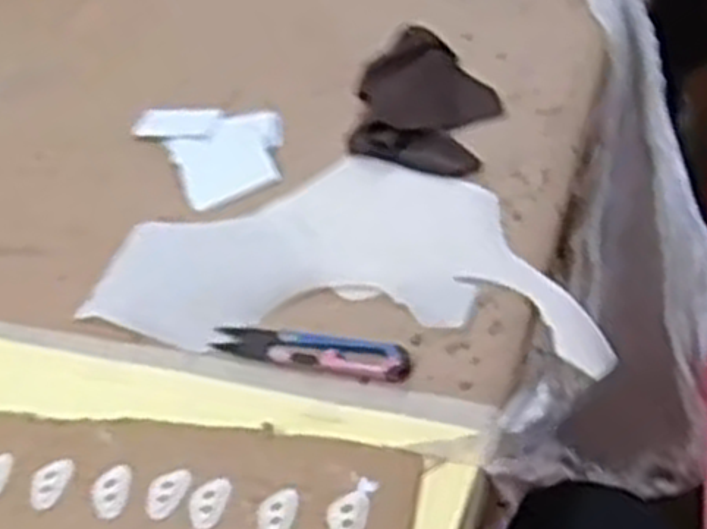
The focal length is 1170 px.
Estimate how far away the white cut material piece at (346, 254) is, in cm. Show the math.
Edge pixels: (74, 316), (614, 353)
Real size ≈ 28.3 cm
Apparent size = √((614 − 74)² + (353 − 316)²) = 541 px
Depth = focal length × real size / apparent size = 1170 × 28.3 / 541 = 61.2 cm
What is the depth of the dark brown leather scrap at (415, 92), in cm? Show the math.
Edge pixels: (358, 78), (503, 114)
Real size ≈ 8.6 cm
Apparent size = √((503 − 358)² + (114 − 78)²) = 149 px
Depth = focal length × real size / apparent size = 1170 × 8.6 / 149 = 67.5 cm
